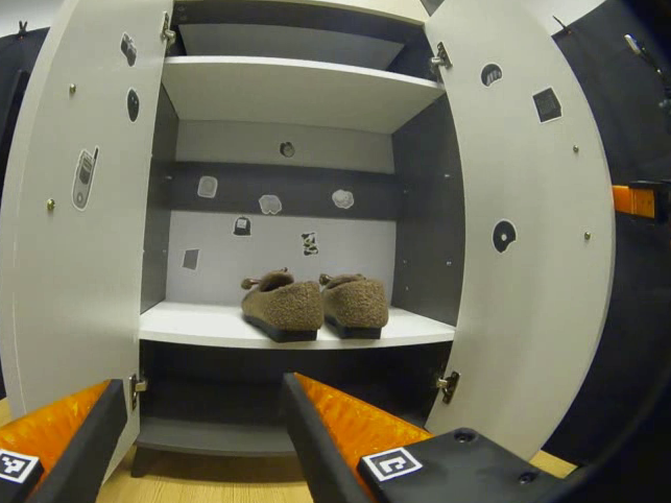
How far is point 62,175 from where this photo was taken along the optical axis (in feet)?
0.527

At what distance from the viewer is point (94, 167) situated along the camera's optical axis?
209 mm

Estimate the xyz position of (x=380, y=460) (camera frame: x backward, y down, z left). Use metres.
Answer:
(-0.083, 0.069, -0.021)

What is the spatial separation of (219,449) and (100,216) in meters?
0.387

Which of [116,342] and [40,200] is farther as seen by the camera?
[116,342]

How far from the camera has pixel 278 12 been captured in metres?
0.484

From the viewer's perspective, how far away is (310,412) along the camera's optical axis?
0.124m

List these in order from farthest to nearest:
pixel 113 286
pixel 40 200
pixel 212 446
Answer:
pixel 212 446, pixel 113 286, pixel 40 200

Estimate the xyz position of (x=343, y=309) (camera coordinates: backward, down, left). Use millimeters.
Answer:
(-436, 85, -14)

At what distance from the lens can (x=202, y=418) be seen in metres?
0.454

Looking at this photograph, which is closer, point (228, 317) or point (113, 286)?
point (113, 286)

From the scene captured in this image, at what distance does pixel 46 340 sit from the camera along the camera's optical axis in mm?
150

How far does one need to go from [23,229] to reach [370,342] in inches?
16.38

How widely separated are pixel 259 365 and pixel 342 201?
430 millimetres

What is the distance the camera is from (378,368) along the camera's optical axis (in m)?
0.720

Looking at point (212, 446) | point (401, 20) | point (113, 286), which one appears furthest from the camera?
point (401, 20)

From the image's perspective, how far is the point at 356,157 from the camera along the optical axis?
29.20 inches

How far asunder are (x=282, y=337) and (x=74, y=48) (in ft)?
1.328

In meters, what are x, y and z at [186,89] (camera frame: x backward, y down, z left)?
(-0.498, -0.341, 0.247)

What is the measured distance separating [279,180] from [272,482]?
67.0 cm

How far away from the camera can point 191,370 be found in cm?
59.1

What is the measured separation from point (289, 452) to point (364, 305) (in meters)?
0.262

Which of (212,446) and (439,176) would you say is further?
(439,176)
